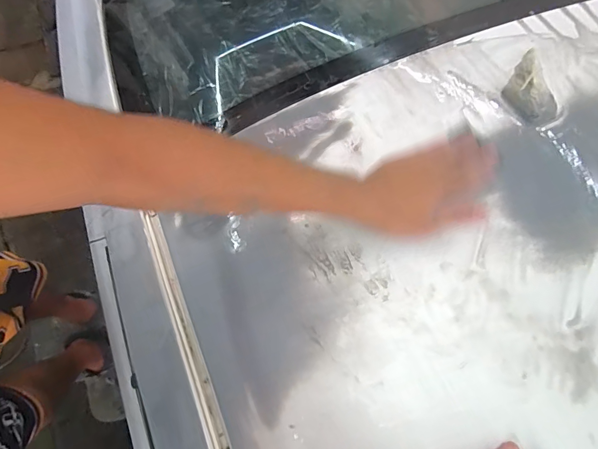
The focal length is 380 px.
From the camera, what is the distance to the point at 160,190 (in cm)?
30.2

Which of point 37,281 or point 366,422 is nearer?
point 366,422

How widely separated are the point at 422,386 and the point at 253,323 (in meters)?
0.191

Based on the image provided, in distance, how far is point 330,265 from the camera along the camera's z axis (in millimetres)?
433

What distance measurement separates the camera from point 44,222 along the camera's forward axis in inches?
70.03

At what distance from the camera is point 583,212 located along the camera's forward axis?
1.369ft

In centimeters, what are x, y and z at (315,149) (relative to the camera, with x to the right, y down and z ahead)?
(2.2, -9.9, 49.8)

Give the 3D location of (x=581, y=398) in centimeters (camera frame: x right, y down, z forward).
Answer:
(27.3, 16.9, 36.7)

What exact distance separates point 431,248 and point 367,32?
0.365m

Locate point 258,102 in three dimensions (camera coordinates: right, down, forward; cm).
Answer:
(-5.9, -17.9, 55.7)

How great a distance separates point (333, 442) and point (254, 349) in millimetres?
124

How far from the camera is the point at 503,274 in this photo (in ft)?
1.342

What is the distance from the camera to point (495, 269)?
1.348ft

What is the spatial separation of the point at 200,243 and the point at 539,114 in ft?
1.444

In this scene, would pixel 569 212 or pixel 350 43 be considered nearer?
pixel 569 212

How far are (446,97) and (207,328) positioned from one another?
421 mm

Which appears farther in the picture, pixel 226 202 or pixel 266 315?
pixel 266 315

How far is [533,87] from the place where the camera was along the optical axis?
0.451m

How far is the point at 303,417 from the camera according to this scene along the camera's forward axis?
39.2cm

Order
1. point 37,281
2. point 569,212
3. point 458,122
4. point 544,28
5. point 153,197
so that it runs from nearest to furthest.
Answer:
1. point 153,197
2. point 569,212
3. point 458,122
4. point 544,28
5. point 37,281

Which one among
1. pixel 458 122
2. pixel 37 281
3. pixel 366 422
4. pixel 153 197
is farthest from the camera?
pixel 37 281

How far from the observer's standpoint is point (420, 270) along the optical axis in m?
0.416

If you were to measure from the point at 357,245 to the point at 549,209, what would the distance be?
218 mm
